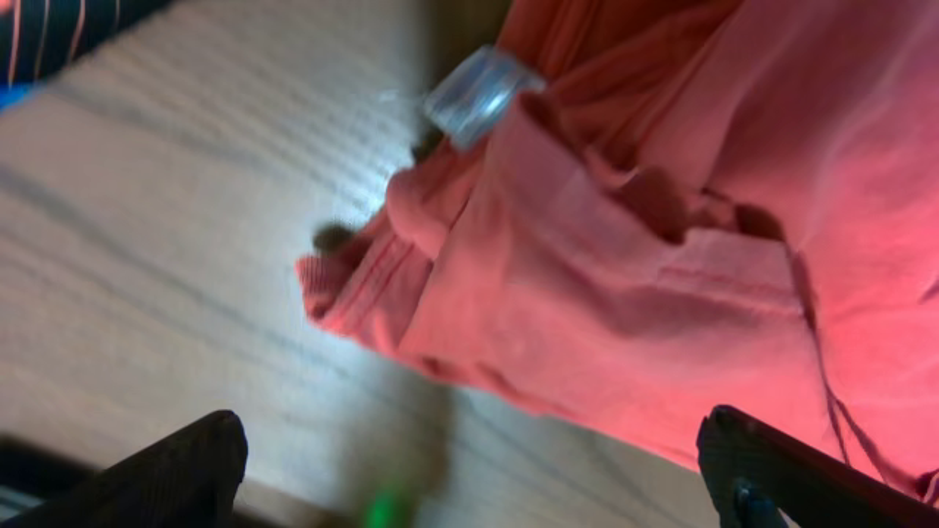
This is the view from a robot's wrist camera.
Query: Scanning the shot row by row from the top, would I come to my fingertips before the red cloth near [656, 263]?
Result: No.
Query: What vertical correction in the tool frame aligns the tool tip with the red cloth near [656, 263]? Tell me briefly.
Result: It's 0.022 m up.
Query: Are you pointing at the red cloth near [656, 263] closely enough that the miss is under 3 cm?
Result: no
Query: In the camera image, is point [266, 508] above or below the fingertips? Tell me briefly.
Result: Point [266, 508] appears below the fingertips in the camera image.
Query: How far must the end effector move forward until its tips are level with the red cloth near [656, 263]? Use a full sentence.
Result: In the gripper's forward direction, the gap from the tips to the red cloth near [656, 263] measures 0.033 m.
